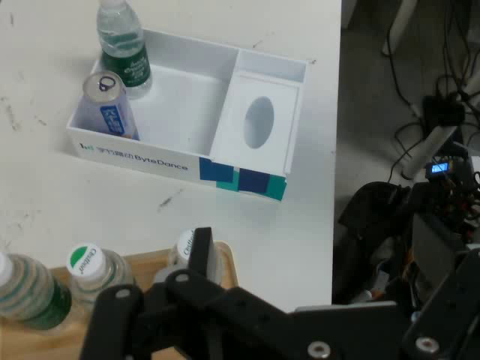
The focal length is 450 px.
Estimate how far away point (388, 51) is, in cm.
173.8
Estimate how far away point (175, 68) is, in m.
0.739
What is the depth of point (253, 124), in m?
0.622
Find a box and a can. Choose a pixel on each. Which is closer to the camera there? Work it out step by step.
Box: pixel (135, 154), depth ≈ 62.7 cm
Can: pixel (110, 105), depth ≈ 55.6 cm
Depths: 55.6 < 62.7
Answer: can
